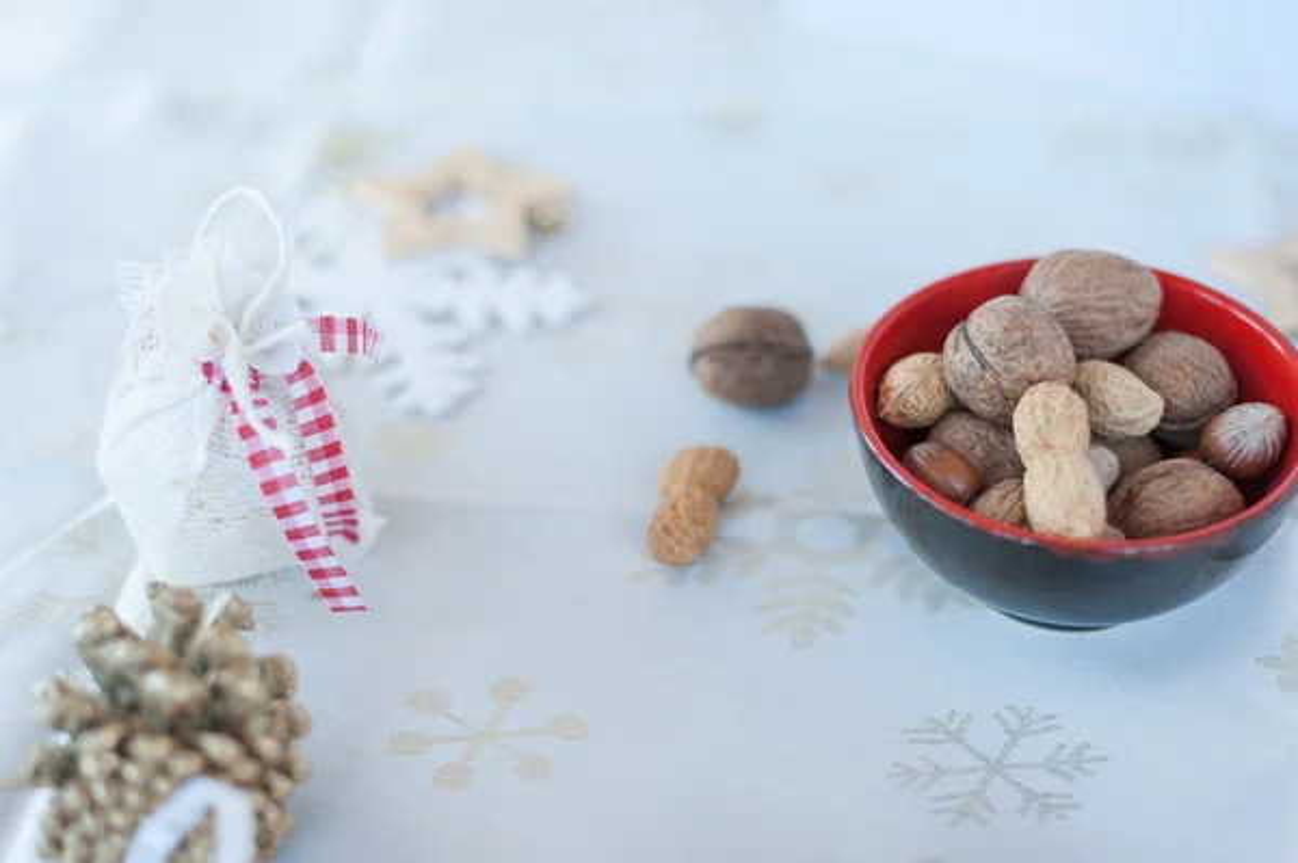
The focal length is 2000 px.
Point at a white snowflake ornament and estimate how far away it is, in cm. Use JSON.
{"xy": [422, 303], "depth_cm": 70.5}
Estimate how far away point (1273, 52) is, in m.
0.789
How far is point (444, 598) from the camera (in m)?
0.593
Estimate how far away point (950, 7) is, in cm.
83.5
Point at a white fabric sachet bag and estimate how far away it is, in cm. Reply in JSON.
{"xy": [232, 422], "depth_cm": 56.2}
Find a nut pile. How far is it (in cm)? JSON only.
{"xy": [1080, 412], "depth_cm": 55.9}
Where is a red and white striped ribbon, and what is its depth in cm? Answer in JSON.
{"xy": [316, 461], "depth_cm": 57.4}
